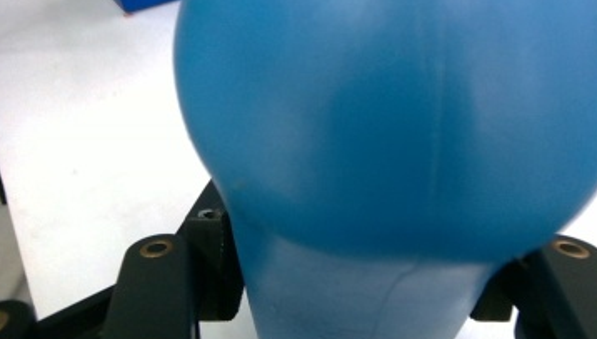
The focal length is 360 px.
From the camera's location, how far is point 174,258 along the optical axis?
0.225ft

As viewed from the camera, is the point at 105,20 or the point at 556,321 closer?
the point at 556,321

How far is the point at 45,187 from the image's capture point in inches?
9.44

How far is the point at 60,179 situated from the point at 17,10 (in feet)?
0.96

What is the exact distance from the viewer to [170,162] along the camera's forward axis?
0.25m

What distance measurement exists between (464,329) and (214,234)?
15.4 cm

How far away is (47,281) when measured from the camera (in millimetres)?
197

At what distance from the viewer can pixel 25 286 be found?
37.1cm

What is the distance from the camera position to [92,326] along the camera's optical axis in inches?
2.60

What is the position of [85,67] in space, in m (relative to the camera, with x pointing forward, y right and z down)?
(0.330, -0.193, -0.093)

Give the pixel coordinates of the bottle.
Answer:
(396,106)

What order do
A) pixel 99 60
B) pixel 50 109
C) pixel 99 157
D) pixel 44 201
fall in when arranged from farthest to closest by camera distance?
pixel 99 60
pixel 50 109
pixel 99 157
pixel 44 201

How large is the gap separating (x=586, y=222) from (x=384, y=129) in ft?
0.79

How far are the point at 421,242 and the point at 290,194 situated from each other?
0.02 metres

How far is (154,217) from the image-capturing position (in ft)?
0.73

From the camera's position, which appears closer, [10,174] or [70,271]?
[70,271]

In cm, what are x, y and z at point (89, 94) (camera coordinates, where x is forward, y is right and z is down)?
(30.4, -17.5, -6.3)

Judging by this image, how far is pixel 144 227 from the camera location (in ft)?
0.71
